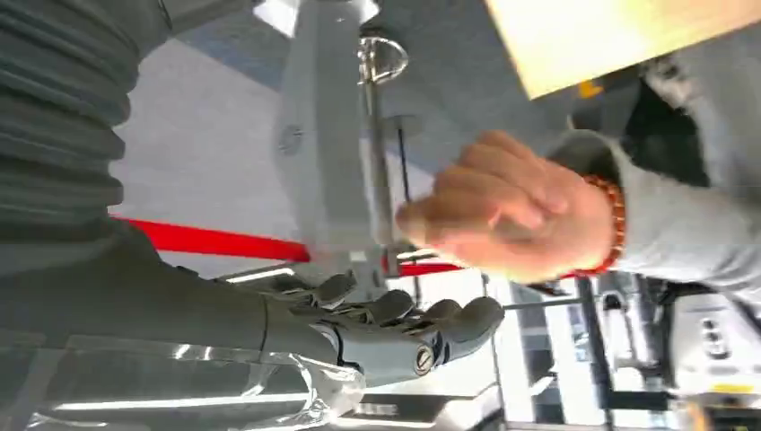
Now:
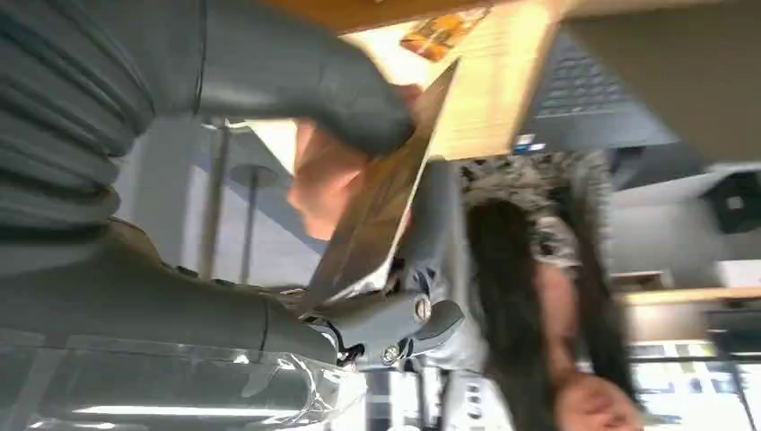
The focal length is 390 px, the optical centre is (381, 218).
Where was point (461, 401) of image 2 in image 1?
[693, 339]
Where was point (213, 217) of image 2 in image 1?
[381, 176]
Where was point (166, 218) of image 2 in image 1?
[350, 184]
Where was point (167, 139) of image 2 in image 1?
[332, 104]
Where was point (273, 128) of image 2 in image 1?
[526, 33]
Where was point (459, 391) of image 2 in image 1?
[687, 327]
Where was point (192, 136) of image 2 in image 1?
[352, 96]
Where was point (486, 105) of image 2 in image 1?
out of view
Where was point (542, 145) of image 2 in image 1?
out of view
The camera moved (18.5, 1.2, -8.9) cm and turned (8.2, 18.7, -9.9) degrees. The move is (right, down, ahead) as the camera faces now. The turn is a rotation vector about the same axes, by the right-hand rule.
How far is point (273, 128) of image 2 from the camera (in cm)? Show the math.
Match in image 1: (526, 33)
Lens distortion: small
With the camera's turn undone = (526, 33) rotated by (-8.2, -18.7, 9.9) degrees = (411, 121)
Shift in x = 411 − 273 = 138 px
Pixels from centre = 411 − 381 = 30 px
Depth = (focal length × move right − pixels from centre × move ahead) ÷ shift = (390 × 18.5 − 30 × (-8.9)) ÷ 138 = (7215 − (-267)) ÷ 138 = 7482 ÷ 138 = 54.2 cm
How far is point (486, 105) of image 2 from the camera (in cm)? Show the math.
Match in image 1: out of view, so can't triangulate
Estimated depth ≈ 51.0 cm
